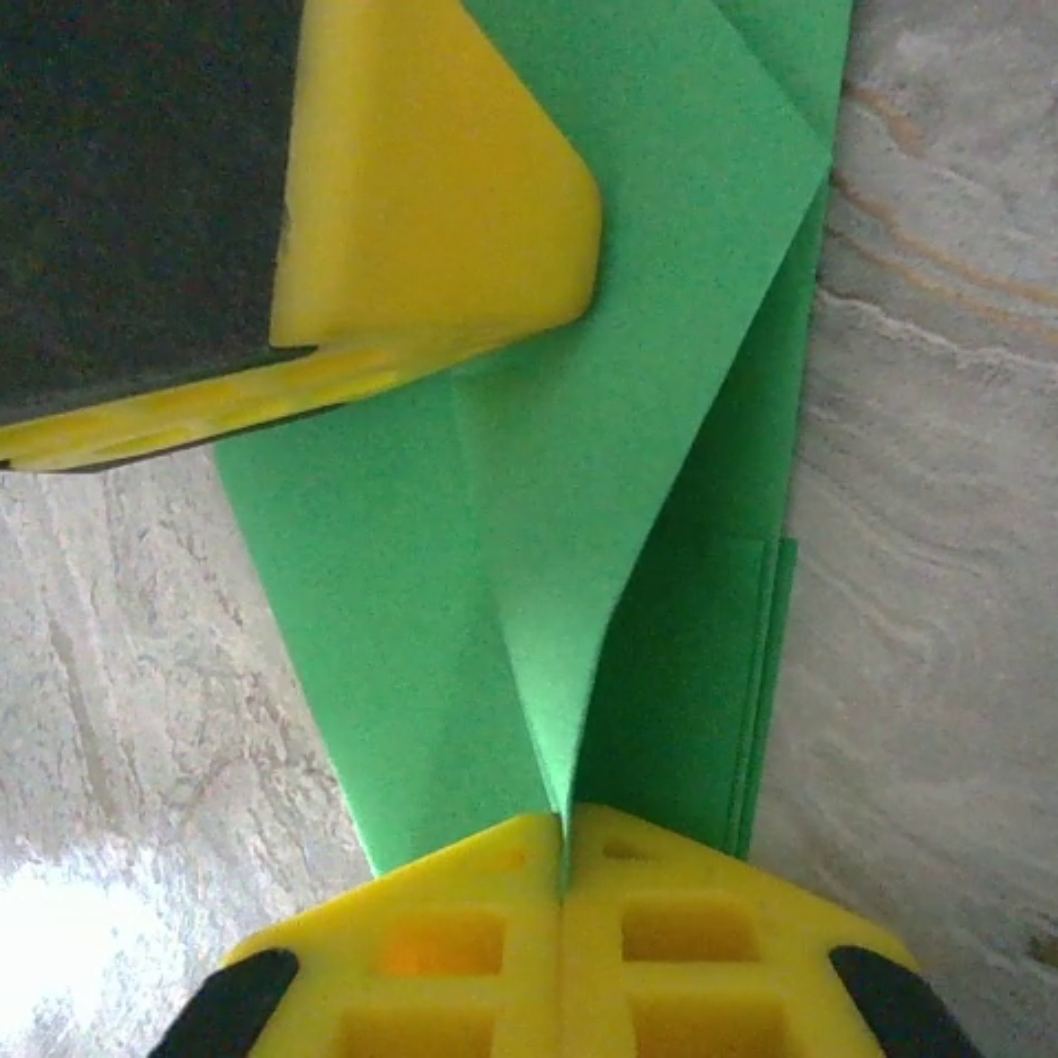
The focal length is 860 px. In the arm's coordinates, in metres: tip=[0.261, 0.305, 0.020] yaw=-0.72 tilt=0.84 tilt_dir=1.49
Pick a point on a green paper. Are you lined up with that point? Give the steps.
Green paper: pixel (446, 530)
Spot straight below the gripper: (586, 849)
Error right in the image ≈ -0.019 m
Error up in the image ≈ 0.039 m
Image right, in the arm's axes = (cos(yaw), sin(yaw)) = (cos(-0.72), sin(-0.72)) = (0.752, -0.659)
Image up, in the arm's axes = (-sin(yaw), cos(yaw)) = (0.659, 0.752)
Move = error right * image right + error up * image up = -0.019 * (0.752, -0.659) + 0.039 * (0.659, 0.752) = (0.011, 0.042) m
New position = tip + move = (0.261, 0.305) + (0.011, 0.042) = (0.272, 0.347) m
Length of the move = sqrt(0.011^2 + 0.042^2) = 0.043 m
Lined up (within 0.02 m)? 0.043 >= 0.02, so no
